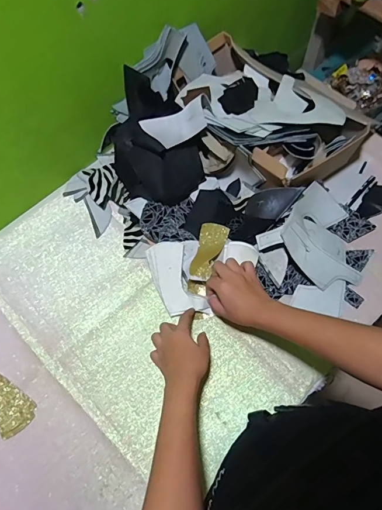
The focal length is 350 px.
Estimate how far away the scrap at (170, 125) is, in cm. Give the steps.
Endpoints: (141, 129), (201, 103)
True span ≈ 10.9 cm
Span in the image = √((201 − 141)² + (129 − 103)²) = 65 px
Distance = focal length × true span / span in the image = 350 × 10.9 / 65 = 58.7 cm
